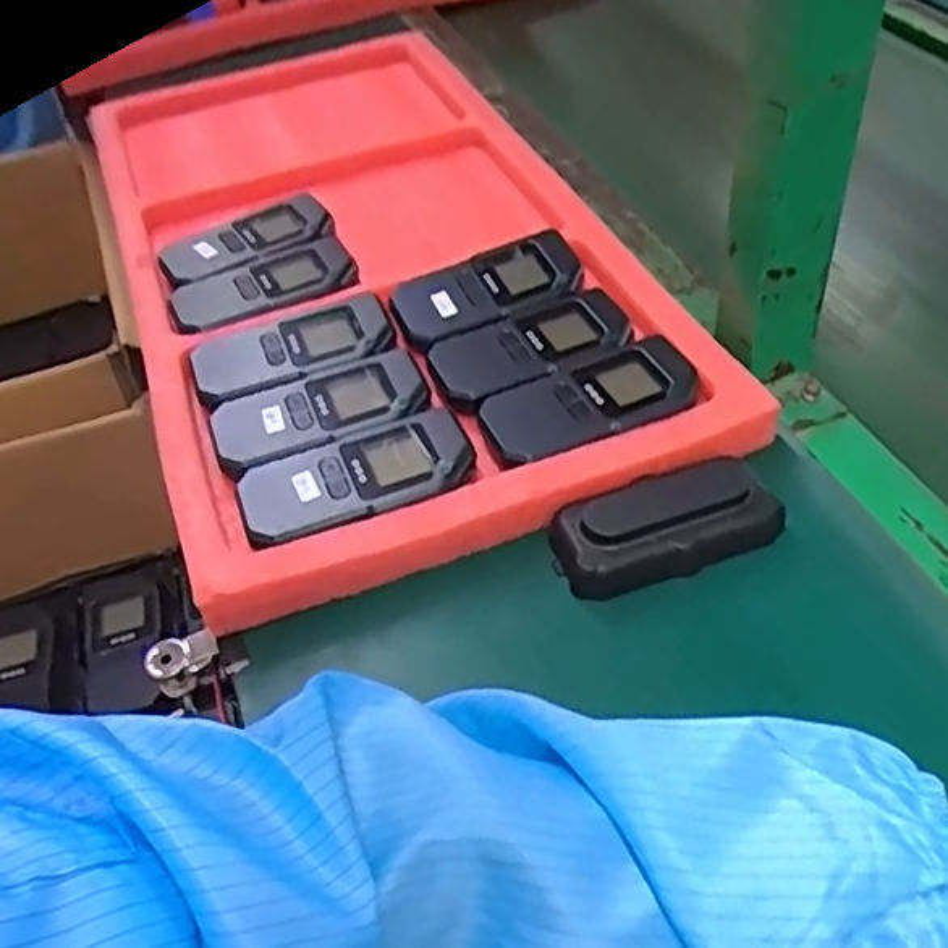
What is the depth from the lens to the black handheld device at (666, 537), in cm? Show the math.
Opposite edges: (559, 568), (775, 496)
Real size parallel to the image plane ≈ 11.0 cm
Size in pixels = √((775 - 559)² + (568 - 496)²) = 228 px
Focal length ≈ 940 px
Distance = focal length · real size / size in pixels = 940 · 11.0 / 228 = 45.4 cm
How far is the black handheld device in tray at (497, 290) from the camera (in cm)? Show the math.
Opposite edges: (399, 324), (573, 252)
Real size parallel to the image plane ≈ 11.5 cm
Size in pixels = √((573 - 399)² + (324 - 252)²) = 188 px
Distance = focal length · real size / size in pixels = 940 · 11.5 / 188 = 57.5 cm
